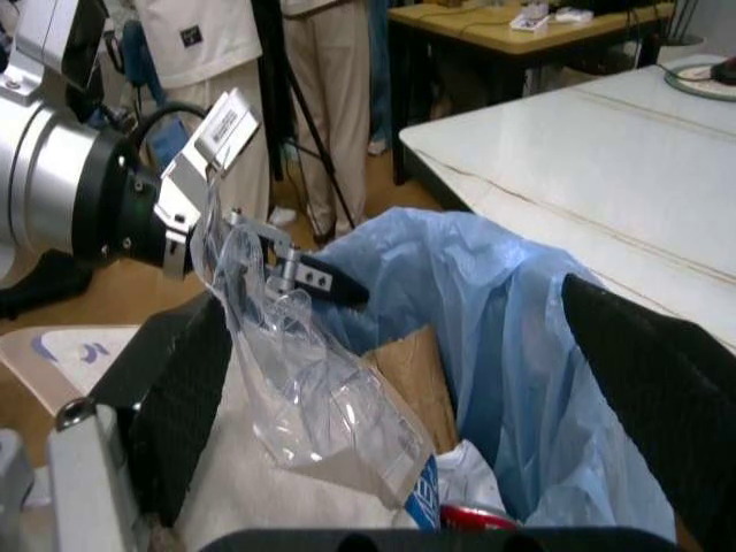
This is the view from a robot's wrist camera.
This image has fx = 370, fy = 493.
Which is farther out, the point at [558, 185] or the point at [438, 260]? -> The point at [558, 185].
Estimate the camera's range to the point at [511, 123]. -> About 69 centimetres.
What is the depth separation between the point at [731, 254] and the point at [303, 119], the farther of the two? -> About 102 centimetres.
